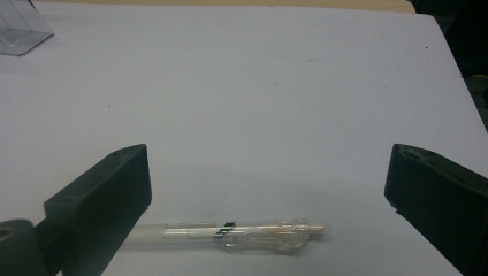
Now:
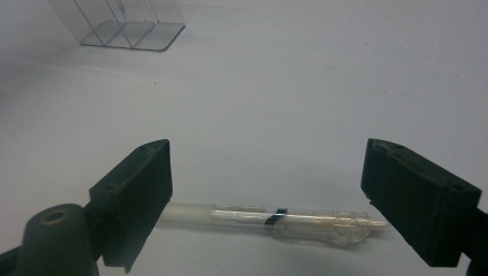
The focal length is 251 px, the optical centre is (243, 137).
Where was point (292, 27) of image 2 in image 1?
[243, 45]
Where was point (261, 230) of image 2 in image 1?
[212, 244]
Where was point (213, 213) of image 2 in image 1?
[164, 232]
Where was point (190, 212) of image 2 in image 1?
[142, 233]
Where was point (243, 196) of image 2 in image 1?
[195, 212]
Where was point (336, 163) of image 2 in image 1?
[282, 174]
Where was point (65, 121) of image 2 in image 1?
[11, 149]
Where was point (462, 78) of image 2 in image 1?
[389, 89]
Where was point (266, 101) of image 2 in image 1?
[218, 119]
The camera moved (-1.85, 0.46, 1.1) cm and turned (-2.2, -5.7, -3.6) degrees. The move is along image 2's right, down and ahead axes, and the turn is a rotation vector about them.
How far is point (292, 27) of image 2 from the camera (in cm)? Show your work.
In image 1: (243, 45)
Lens distortion: small
Without the rotation = (243, 45) rotated by (2.2, 5.7, 3.6) degrees = (274, 34)
Shift in x = 274 - 292 = -18 px
Pixels from centre = 274 - 243 = 31 px
Depth = (focal length · move right - pixels from centre · move ahead) / shift = (251 · (-1.85) - 31 · 1.1) / (-18) = (-464.35 - 34.1) / (-18) = -498.45 / (-18) = 27.7 cm
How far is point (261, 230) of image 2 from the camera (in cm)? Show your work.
In image 1: (212, 244)
Lens distortion: small
Without the rotation = (212, 244) rotated by (2.2, 5.7, 3.6) degrees = (231, 231)
Shift in x = 231 - 261 = -30 px
Pixels from centre = 231 - 243 = -12 px
Depth = (focal length · move right - pixels from centre · move ahead) / shift = (251 · (-1.85) - (-12) · 1.1) / (-30) = (-464.35 - (-13.2)) / (-30) = -451.15 / (-30) = 15.0 cm
